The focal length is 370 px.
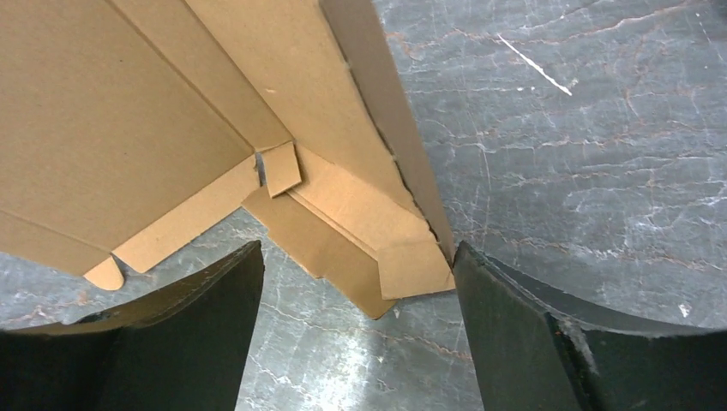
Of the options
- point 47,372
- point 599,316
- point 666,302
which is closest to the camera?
point 47,372

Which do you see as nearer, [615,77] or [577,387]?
[577,387]

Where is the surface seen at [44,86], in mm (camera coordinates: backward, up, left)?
(-165, 54, 143)

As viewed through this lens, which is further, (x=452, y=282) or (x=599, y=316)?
(x=452, y=282)

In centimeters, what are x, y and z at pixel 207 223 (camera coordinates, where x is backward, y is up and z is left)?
(-26.1, -1.2, 10.8)

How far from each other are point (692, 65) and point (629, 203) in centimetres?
8.7

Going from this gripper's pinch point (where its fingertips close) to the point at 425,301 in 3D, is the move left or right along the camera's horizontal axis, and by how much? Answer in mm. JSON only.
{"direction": "right", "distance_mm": 34}

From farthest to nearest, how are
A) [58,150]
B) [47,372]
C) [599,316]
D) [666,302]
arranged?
[58,150]
[666,302]
[599,316]
[47,372]

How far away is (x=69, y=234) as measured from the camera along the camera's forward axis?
0.233 m

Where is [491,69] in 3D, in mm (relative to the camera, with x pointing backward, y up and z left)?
(-235, 87, -83)

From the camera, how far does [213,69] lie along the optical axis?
0.194m

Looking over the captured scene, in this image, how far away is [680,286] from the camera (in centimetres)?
15.6

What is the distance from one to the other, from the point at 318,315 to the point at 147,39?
0.529ft

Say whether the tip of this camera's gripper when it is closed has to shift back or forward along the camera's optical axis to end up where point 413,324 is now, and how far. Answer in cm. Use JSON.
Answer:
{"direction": "forward", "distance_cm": 3.7}

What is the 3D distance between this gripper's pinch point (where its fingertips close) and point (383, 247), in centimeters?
5.8

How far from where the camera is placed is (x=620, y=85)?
0.662 feet

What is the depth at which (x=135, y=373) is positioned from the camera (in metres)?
0.065

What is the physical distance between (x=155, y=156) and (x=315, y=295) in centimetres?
12.8

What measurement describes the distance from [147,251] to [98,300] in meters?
0.056

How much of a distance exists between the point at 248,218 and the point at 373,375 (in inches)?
5.19

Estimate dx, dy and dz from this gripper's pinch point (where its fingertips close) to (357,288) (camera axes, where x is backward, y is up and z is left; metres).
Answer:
(-0.053, -0.028, 0.001)

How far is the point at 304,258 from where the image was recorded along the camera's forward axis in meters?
0.223

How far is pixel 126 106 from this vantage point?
190 millimetres

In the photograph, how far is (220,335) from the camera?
0.103m

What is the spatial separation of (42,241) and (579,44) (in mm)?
349

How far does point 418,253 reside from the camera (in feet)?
0.637
